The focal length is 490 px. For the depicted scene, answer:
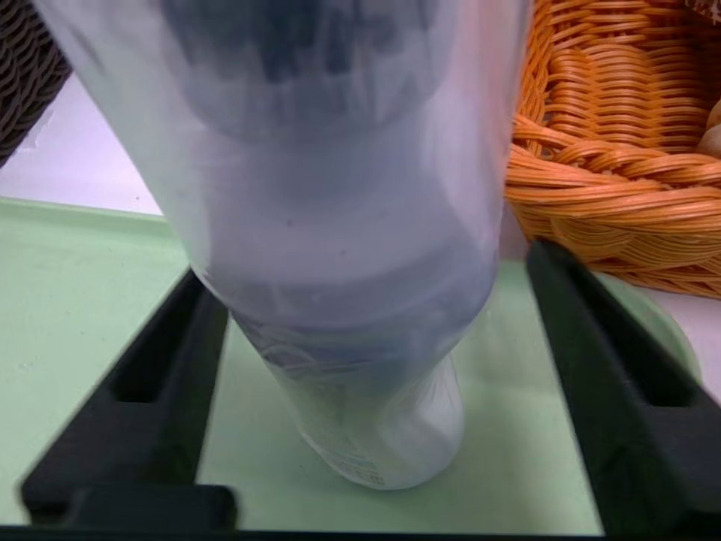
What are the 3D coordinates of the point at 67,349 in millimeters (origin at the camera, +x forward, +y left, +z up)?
(185, 115, -31)

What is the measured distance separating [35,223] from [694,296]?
10.94 inches

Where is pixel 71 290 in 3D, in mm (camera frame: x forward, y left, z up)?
(200, 122, -8)

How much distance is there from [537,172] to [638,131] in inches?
5.29

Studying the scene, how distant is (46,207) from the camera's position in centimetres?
22.1

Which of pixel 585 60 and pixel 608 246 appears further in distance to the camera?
pixel 585 60

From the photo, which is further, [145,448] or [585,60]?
[585,60]

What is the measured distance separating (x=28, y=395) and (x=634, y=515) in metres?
0.19

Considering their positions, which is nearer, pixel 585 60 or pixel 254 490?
pixel 254 490

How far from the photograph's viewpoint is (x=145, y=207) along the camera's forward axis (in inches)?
8.87

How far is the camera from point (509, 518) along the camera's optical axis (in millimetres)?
141

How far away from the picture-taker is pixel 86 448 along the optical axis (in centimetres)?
6.4

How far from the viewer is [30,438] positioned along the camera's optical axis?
0.17m

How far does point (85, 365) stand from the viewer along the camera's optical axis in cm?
18.0

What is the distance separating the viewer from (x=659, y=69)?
0.724 ft

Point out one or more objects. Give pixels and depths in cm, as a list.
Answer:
- orange basket (650, 184): 9.7 cm

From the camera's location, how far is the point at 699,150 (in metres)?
0.17
